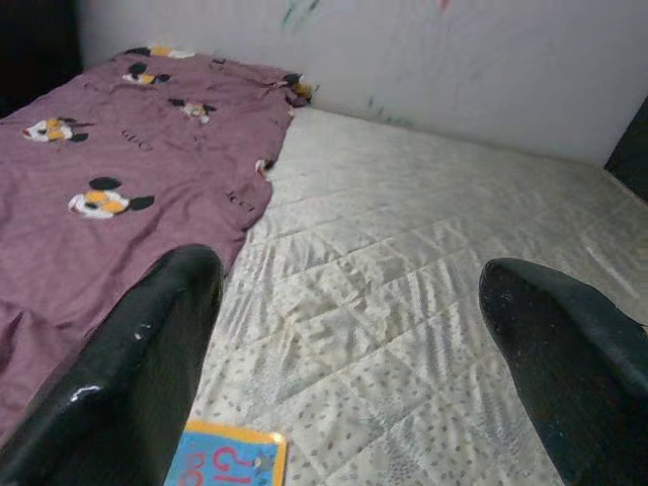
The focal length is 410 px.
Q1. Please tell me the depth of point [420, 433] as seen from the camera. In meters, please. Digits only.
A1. 0.495

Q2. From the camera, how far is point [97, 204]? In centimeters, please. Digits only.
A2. 72.0

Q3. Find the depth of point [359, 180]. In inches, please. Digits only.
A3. 39.8

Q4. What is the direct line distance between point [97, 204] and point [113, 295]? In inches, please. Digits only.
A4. 9.8

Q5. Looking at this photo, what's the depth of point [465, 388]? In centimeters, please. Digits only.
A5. 56.2

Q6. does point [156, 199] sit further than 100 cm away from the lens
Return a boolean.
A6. false

